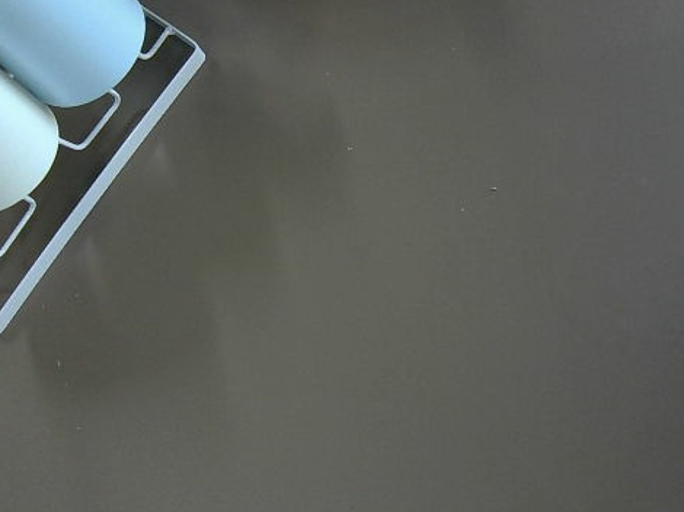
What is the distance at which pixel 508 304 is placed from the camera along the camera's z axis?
384 mm

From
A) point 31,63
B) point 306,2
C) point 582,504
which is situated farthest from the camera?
point 306,2

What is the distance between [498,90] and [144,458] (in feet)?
0.996

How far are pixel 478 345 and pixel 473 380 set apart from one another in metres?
0.020

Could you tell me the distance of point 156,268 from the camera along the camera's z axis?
1.381 feet

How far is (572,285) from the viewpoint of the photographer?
0.380 m

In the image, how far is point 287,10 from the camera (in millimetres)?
435

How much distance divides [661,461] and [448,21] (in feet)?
0.920

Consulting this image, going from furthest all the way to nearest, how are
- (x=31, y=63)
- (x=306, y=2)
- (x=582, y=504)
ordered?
(x=306, y=2)
(x=582, y=504)
(x=31, y=63)

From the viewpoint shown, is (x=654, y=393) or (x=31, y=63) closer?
(x=31, y=63)

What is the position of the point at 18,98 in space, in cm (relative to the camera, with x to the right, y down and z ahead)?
(-15.9, -7.8, 33.2)

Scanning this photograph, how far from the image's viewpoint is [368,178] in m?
0.409

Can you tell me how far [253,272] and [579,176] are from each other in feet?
0.656

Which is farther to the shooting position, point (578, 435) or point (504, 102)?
point (504, 102)

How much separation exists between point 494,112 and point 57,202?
28.1cm

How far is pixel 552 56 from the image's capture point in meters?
0.403

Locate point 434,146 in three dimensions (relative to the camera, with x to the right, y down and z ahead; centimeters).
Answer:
(5.6, -6.6, 40.5)

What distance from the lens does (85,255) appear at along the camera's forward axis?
43.0 cm

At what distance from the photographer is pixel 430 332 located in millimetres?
389

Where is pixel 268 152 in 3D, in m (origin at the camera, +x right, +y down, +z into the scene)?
(-0.046, -0.065, 0.421)

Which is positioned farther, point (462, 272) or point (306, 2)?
point (306, 2)

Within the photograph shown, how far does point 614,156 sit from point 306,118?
0.185m

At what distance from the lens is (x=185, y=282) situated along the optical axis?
41.6cm
